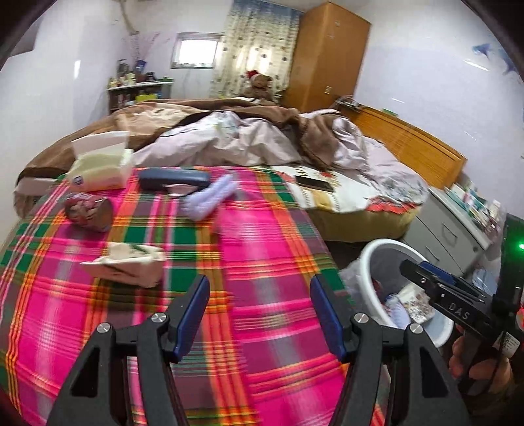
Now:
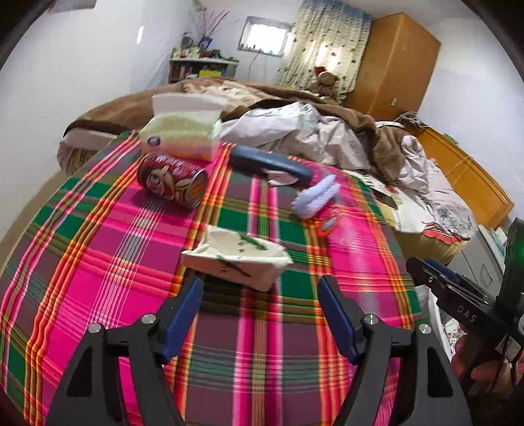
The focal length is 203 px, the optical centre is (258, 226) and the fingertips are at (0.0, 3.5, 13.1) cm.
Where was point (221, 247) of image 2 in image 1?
[116, 257]
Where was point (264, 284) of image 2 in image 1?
[147, 282]
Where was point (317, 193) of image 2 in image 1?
[206, 195]
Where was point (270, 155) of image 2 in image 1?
[172, 170]
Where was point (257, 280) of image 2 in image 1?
[140, 279]
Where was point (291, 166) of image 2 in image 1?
[190, 176]
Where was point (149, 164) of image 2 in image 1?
[69, 202]
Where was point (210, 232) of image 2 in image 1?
[111, 247]
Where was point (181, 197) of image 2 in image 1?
[93, 224]
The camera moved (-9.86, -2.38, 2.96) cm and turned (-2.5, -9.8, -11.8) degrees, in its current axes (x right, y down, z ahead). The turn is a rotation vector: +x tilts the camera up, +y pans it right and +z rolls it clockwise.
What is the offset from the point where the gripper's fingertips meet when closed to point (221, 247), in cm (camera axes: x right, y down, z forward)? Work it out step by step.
Match in image 1: (116, 257)
Lens distortion: too large to triangulate
Estimated depth ≈ 18.6 cm
Right of the camera = (x - centre x) · depth / focal length = (221 - 258) · 18.6 / 203 = -3.4 cm
Down from the camera = (y - centre y) · depth / focal length = (247 - 226) · 18.6 / 203 = 1.9 cm
Offset = (right, down, depth) - fingertips = (-3.4, 1.9, 18.6) - (0.0, 3.5, 13.1) = (-3.4, -1.6, 5.5) cm
Between the fingers? no
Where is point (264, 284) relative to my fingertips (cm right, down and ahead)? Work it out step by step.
Match in image 1: (147, 282)
Lens distortion: too large to triangulate
Estimated depth ≈ 17.9 cm
Right of the camera ≈ 0.5 cm
Down from the camera ≈ 5.3 cm
Offset = (right, down, depth) - fingertips = (0.5, 5.3, 17.9) - (0.0, 3.5, 13.1) = (0.5, 1.8, 4.8) cm
Between the fingers? no
